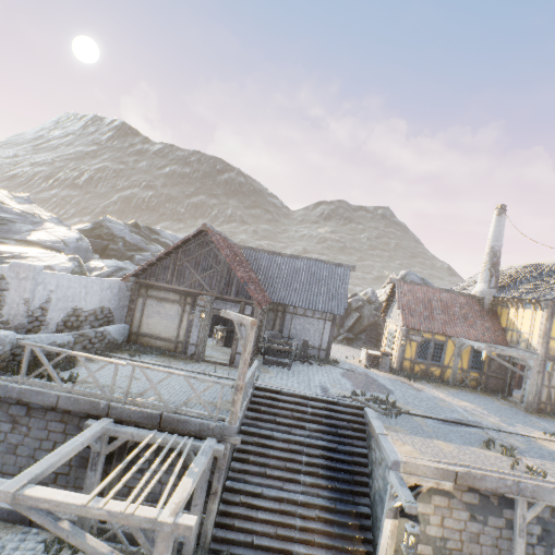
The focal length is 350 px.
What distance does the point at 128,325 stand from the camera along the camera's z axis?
16.2 meters

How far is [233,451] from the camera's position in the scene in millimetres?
11459

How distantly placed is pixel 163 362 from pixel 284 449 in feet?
20.3

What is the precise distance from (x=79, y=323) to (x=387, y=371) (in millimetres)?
16307

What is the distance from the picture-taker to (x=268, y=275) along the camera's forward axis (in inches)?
852

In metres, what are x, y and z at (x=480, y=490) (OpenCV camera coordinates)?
(5.69, 5.95, 9.40)

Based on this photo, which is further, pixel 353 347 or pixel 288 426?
pixel 353 347

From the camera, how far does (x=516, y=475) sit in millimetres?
9454

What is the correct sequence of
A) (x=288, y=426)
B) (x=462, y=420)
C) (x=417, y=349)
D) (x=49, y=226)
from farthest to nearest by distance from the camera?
(x=49, y=226), (x=417, y=349), (x=462, y=420), (x=288, y=426)

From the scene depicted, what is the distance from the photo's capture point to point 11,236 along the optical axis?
22894 mm

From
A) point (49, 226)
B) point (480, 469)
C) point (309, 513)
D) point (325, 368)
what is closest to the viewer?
point (480, 469)

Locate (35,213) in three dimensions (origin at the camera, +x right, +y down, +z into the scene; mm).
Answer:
(-17848, -4750, 27243)

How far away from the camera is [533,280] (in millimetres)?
20237

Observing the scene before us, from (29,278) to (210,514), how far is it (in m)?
8.97

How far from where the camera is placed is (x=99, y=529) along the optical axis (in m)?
9.41

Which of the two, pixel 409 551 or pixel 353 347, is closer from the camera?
pixel 409 551

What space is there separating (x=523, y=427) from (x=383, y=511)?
9070 mm

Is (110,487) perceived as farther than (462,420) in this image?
No

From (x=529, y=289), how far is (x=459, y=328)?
4466mm

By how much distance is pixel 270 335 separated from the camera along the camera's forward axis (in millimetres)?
19795

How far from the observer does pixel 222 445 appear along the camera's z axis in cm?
919

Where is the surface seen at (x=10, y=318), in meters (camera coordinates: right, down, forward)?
(-8.30, 1.31, 11.55)

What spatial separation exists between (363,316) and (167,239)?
2082 centimetres
